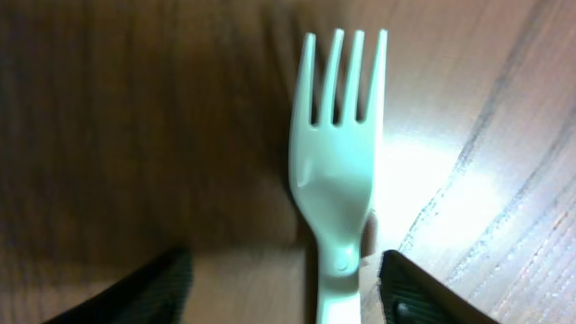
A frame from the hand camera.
The point at (x=329, y=24) or the point at (x=567, y=242), farther from camera? the point at (x=567, y=242)
How far away does the loose fork at (x=338, y=181) sit from the point where this was shot? 3.3 inches
The point at (x=564, y=127) — depth? 3.7 inches
Would you say the point at (x=327, y=81) sits under 4 inches away from the camera? yep
Find the distance between the loose fork at (x=338, y=181) and the point at (x=564, y=127). 2.9 inches
